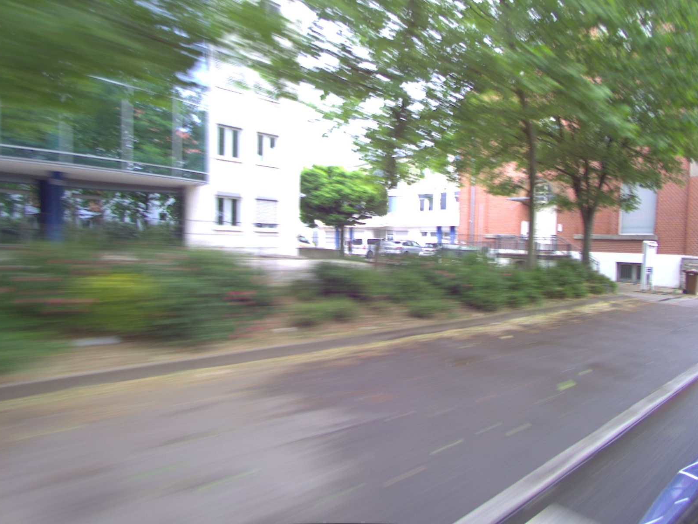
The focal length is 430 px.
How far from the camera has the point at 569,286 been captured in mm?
11559

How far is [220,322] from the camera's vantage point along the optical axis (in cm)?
554

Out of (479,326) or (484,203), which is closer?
(479,326)

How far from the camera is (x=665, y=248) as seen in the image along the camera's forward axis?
740 inches

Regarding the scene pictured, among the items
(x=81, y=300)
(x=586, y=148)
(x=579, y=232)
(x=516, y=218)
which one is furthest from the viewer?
(x=516, y=218)

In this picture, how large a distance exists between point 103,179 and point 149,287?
16.6 meters

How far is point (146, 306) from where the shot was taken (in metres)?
4.80

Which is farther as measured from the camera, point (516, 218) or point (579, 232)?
point (516, 218)

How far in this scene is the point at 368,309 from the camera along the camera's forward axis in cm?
763

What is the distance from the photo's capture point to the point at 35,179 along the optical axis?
17.6m

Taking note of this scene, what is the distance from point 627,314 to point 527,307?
2.67 meters

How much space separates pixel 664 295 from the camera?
15.3 m

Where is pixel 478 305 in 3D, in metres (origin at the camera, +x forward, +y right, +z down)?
(9.11, 2.71, 0.87)

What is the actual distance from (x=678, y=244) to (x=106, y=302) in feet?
70.6

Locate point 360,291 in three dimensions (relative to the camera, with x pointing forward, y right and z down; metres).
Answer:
(7.82, 0.20, 0.51)

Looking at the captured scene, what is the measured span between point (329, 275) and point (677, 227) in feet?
58.8

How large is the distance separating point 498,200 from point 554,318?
16.5 metres

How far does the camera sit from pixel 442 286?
9.14 metres

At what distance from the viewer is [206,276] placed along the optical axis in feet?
19.2

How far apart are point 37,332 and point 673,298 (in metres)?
17.1

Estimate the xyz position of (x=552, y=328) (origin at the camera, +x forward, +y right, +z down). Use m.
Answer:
(8.27, 3.86, 1.21)

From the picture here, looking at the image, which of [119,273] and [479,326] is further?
[479,326]

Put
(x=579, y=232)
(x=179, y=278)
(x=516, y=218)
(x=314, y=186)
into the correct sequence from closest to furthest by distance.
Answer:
1. (x=179, y=278)
2. (x=579, y=232)
3. (x=516, y=218)
4. (x=314, y=186)
